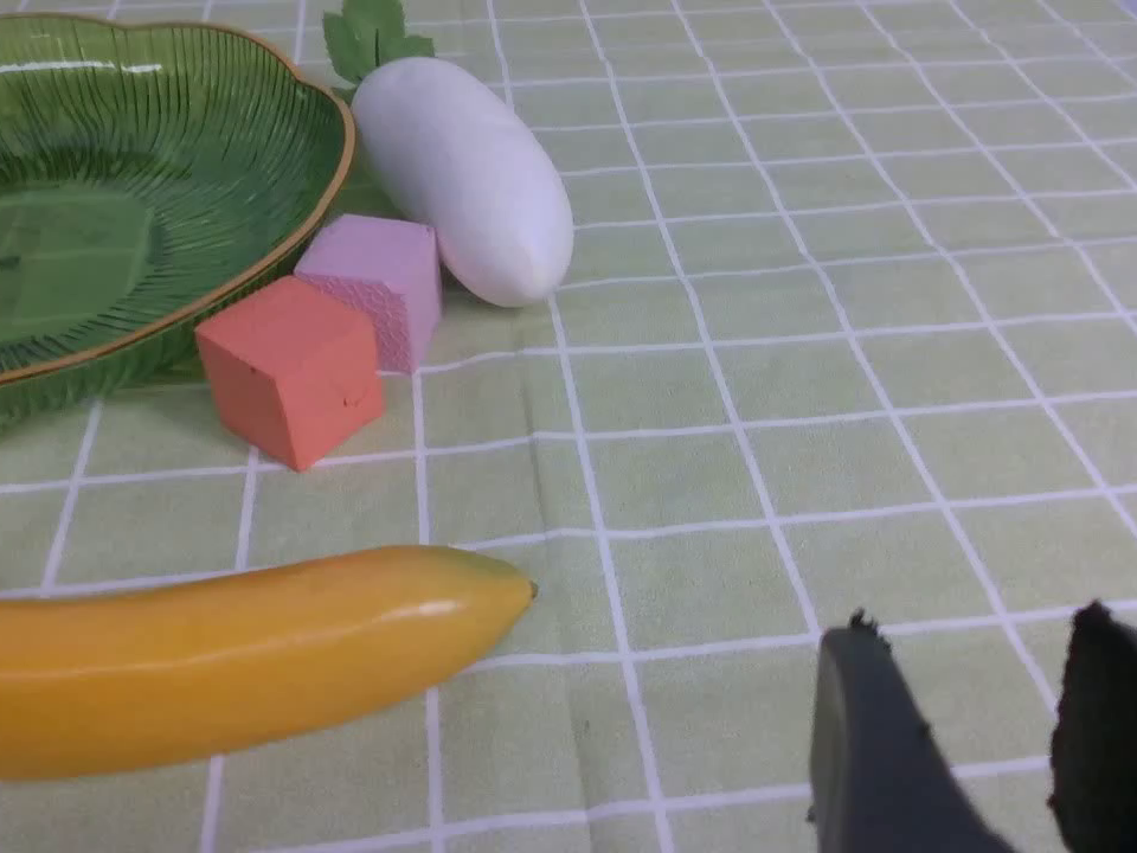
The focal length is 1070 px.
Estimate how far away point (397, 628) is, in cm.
25.3
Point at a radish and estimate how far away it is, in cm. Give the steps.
Position in the image: (462, 164)
Edges: (387, 197), (501, 100)
Span in pixels = sqrt((501 - 387)^2 + (197 - 100)^2) = 150 px
Actual span ≈ 5.5 cm
Distance = focal length * actual span / span in pixels = 1070 * 5.5 / 150 = 39.2 cm
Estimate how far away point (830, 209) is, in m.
0.45
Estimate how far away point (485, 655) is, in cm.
28.0
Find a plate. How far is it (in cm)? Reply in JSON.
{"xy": [62, 173], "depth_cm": 45.1}
